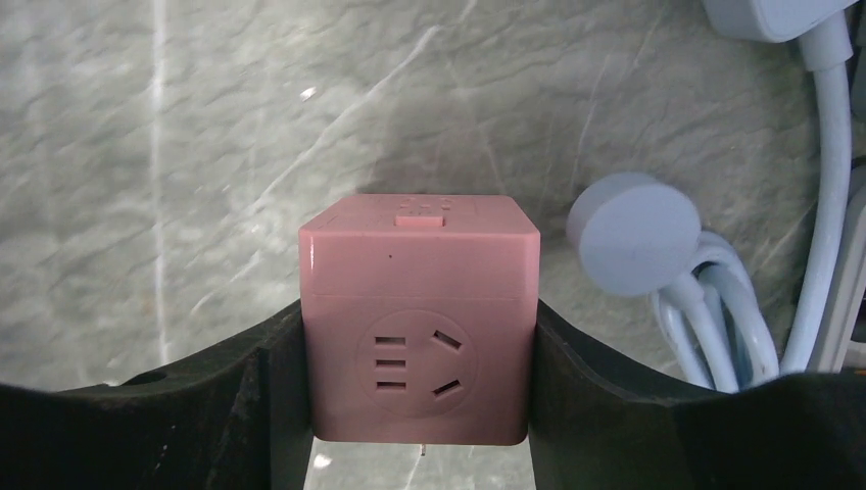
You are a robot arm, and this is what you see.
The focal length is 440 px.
The breadth of the grey round plug @ [632, 229] is about 34 mm.
The pink power strip is at a depth of 103 mm.
The grey round plug @ [632, 229] has a depth from the camera of 128 mm.
